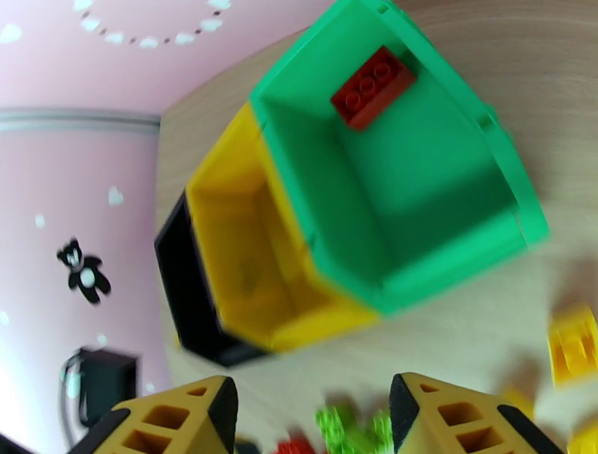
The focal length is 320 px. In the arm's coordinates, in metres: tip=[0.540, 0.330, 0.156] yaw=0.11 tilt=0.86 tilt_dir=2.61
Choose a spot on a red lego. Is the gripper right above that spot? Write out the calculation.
Red lego: at (383, 78)
Going straight down, the gripper lands at: (457, 304)
Error right in the picture ≈ -0.038 m
Error up in the picture ≈ 0.160 m
Picture right, in the arm's axes = (cos(yaw), sin(yaw)) = (cos(0.11), sin(0.11)) = (0.994, 0.110)
Picture up, in the arm's axes = (-sin(yaw), cos(yaw)) = (-0.110, 0.994)
Move = error right × picture right + error up × picture up = -0.038 × (0.994, 0.110) + 0.160 × (-0.110, 0.994) = (-0.055, 0.155) m
New position = tip + move = (0.540, 0.330) + (-0.055, 0.155) = (0.485, 0.485) m
Distance to move = √((-0.055)² + 0.155²) = 0.164 m
Lined up (within 0.02 m)? 0.164 ≥ 0.02, so no
